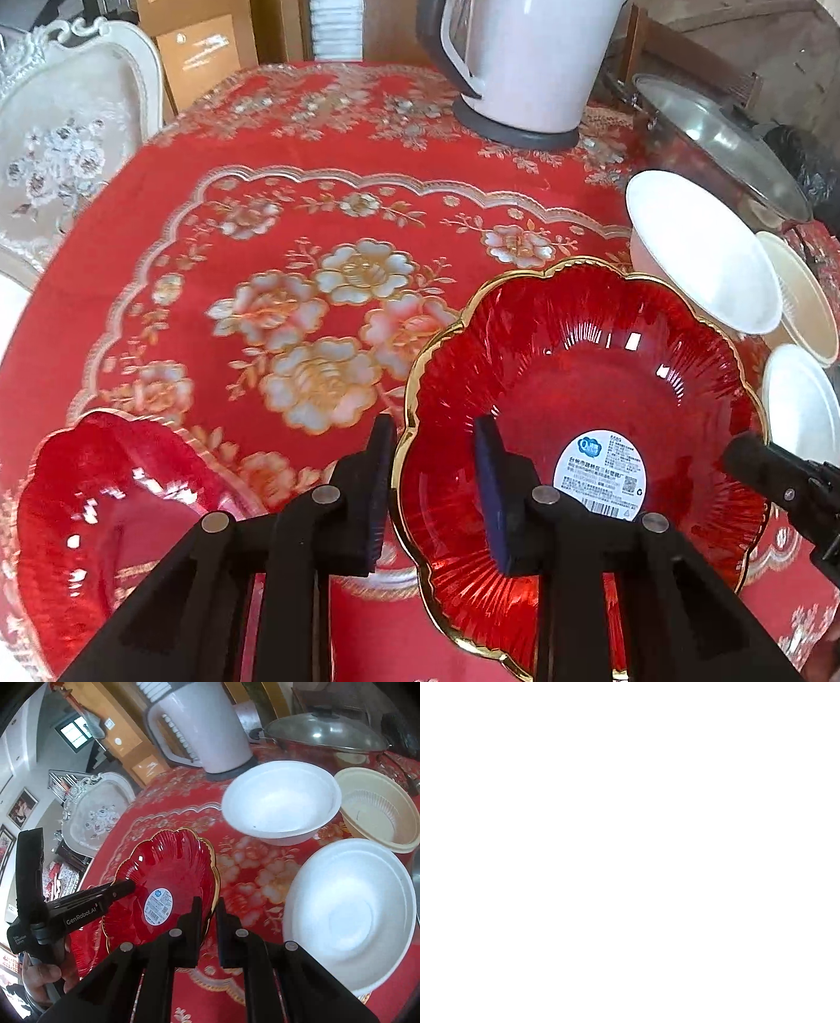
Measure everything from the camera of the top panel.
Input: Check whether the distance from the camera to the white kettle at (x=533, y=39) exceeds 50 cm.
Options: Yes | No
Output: No
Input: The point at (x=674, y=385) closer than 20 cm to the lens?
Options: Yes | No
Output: Yes
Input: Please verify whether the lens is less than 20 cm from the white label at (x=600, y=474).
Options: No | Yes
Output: Yes
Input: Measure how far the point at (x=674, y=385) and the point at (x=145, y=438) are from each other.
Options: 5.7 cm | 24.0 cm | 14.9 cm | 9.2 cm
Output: 24.0 cm
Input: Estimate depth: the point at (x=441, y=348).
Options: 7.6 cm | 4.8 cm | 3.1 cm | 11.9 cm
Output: 11.9 cm
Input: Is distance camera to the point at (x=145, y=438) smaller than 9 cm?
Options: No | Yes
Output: No
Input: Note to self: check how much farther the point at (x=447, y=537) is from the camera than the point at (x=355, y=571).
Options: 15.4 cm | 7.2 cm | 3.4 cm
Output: 3.4 cm
